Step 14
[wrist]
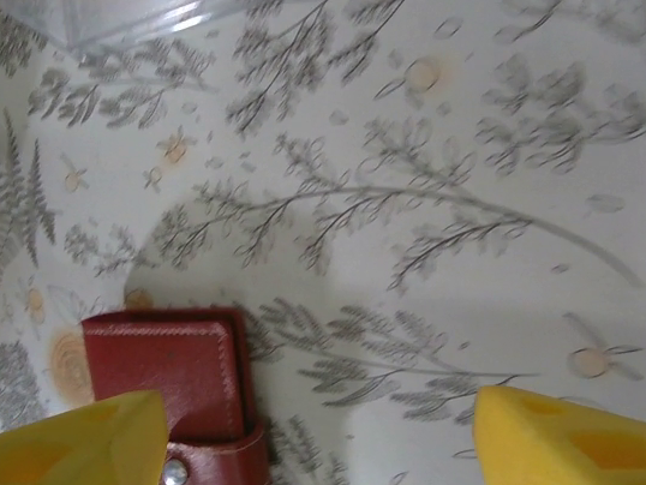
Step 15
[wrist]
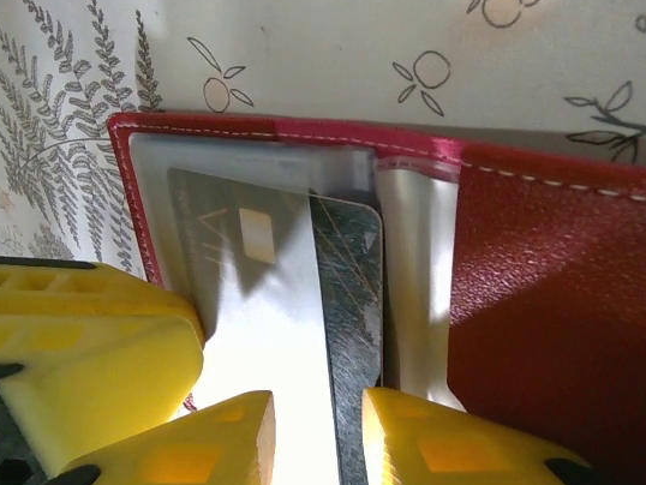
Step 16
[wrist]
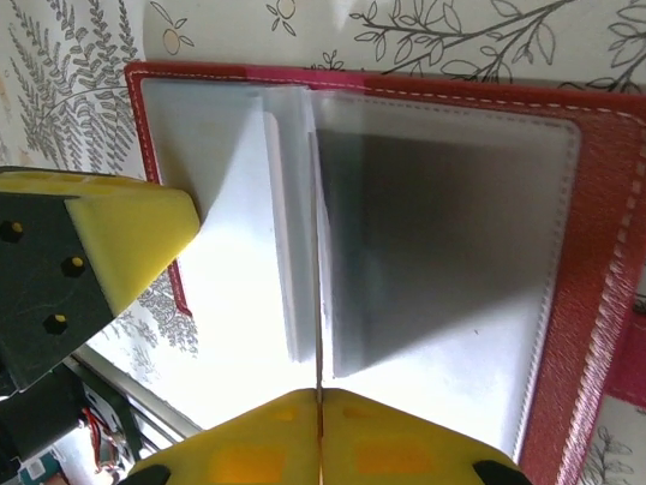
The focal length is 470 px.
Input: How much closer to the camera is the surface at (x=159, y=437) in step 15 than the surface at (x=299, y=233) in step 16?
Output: 5.9 cm
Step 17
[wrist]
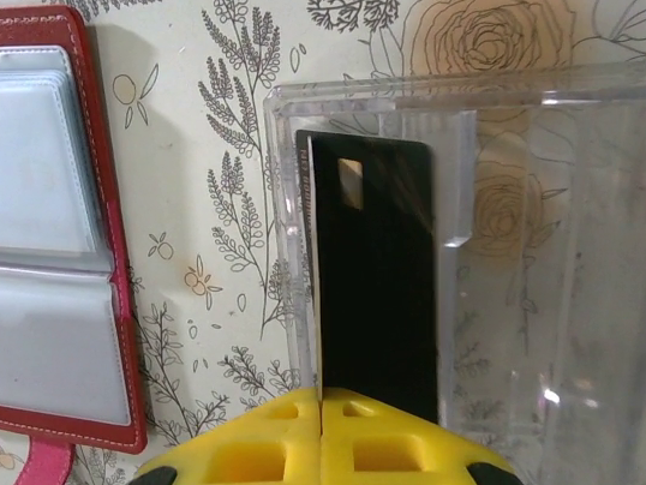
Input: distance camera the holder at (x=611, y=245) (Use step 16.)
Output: About 8.5 cm
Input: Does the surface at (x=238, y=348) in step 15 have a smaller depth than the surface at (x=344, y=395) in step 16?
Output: No
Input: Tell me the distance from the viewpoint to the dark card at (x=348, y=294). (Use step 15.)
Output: About 8.6 cm
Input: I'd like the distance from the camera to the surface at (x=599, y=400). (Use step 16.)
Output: About 10.0 cm
